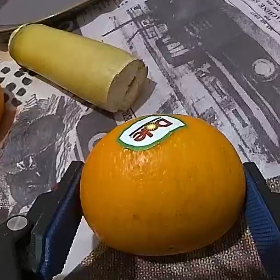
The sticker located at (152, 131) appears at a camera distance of 9 cm.
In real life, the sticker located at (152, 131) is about 2 cm long.
